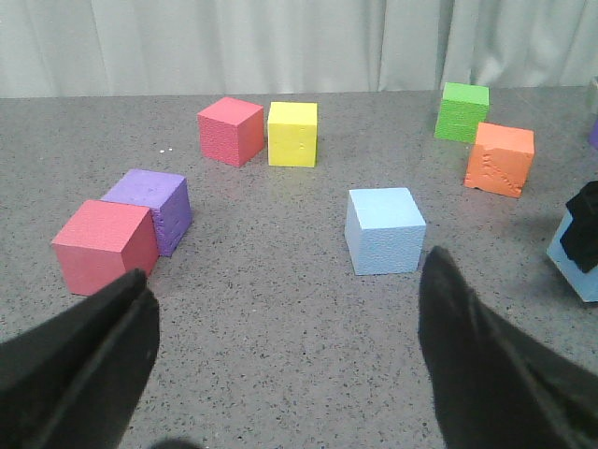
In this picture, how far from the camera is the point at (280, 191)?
approx. 21.5 in
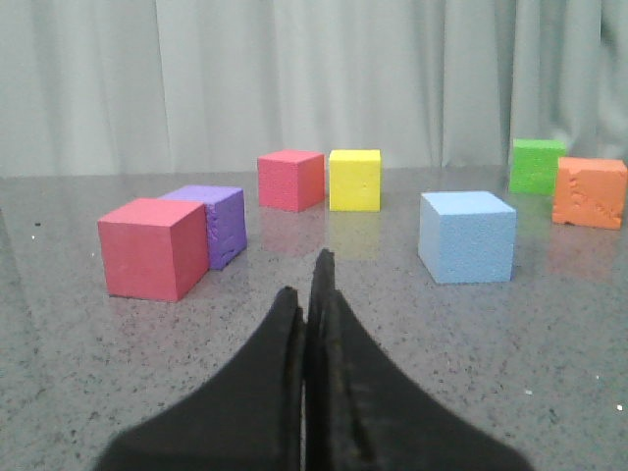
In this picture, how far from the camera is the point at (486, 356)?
approx. 11.5 in
